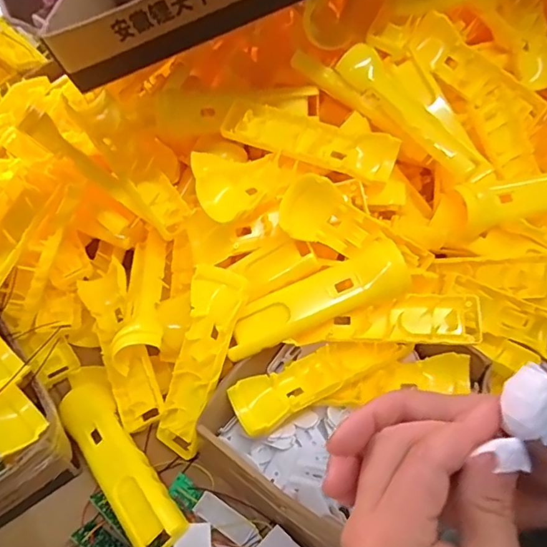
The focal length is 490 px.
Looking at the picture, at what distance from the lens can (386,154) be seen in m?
0.464

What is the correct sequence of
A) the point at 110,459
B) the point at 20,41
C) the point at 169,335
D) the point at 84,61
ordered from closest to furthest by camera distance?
1. the point at 110,459
2. the point at 169,335
3. the point at 84,61
4. the point at 20,41

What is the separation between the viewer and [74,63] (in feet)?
1.667

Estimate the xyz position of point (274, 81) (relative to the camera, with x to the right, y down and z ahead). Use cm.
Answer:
(0.1, -21.5, 57.3)

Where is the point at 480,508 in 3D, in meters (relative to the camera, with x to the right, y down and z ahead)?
(0.077, 0.088, 0.177)

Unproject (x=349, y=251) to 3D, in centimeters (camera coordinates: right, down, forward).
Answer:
(6.6, -1.8, 43.1)

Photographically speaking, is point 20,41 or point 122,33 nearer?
point 122,33

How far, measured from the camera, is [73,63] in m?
0.508

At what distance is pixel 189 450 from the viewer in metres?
0.413

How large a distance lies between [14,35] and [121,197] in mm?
464

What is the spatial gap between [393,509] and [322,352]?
0.252 meters

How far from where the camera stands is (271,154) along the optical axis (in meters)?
0.468

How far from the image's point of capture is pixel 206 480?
0.409 m

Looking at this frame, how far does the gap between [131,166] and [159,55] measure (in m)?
0.132

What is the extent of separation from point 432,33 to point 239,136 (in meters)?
0.233

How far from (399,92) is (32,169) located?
35.0cm

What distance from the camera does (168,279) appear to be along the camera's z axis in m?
0.473

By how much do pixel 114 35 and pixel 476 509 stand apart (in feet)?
1.614

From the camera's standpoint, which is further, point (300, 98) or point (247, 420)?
point (300, 98)

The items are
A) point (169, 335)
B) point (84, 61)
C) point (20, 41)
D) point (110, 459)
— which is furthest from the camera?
point (20, 41)

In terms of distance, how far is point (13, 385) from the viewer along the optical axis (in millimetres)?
376

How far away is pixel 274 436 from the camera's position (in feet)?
1.346

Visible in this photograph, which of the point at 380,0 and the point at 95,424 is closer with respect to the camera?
the point at 95,424
